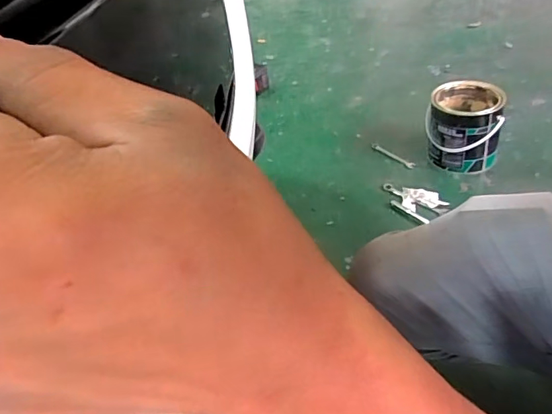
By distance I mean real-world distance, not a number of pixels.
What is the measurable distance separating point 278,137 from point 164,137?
128.3cm

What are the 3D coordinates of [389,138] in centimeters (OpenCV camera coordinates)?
(30.8, -18.6, 135.7)

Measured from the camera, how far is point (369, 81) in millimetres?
1576

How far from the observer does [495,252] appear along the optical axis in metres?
0.524

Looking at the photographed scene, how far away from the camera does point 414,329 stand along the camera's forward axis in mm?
577

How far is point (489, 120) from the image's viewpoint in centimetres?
106.1

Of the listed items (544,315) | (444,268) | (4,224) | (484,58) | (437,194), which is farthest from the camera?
(484,58)

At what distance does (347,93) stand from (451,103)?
41.5cm

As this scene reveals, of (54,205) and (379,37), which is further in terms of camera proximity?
(379,37)

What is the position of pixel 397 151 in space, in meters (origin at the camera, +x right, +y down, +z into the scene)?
(0.320, -0.147, 1.311)

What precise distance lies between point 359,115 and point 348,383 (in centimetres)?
137.3

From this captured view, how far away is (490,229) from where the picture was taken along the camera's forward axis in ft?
1.749

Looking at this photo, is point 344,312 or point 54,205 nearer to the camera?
point 54,205

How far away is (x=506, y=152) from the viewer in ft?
3.846

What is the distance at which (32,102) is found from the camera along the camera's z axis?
120 mm

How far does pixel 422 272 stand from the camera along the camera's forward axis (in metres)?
0.567

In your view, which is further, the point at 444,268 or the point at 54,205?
the point at 444,268

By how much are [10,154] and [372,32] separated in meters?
1.967

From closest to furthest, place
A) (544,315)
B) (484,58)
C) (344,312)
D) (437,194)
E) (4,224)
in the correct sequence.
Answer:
1. (4,224)
2. (344,312)
3. (544,315)
4. (437,194)
5. (484,58)

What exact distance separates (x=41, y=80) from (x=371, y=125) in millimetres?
1349

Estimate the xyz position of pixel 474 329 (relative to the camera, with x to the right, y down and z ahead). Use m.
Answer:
(0.212, 0.130, 0.528)

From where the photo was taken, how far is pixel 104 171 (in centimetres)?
9.8
